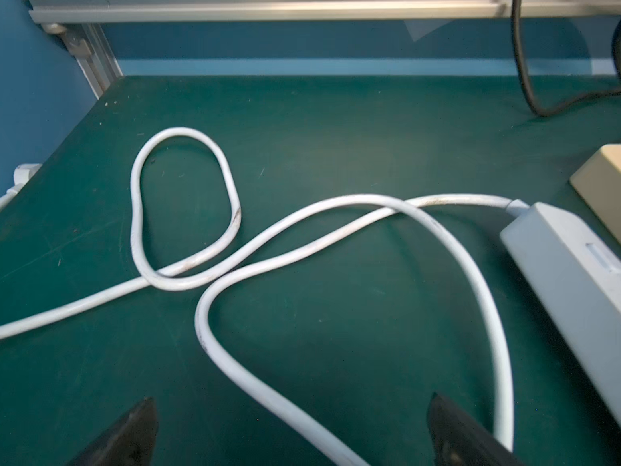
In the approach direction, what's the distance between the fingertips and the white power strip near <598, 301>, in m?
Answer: 0.035 meters or so.
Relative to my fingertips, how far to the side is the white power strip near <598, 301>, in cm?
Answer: 13.8 centimeters right.
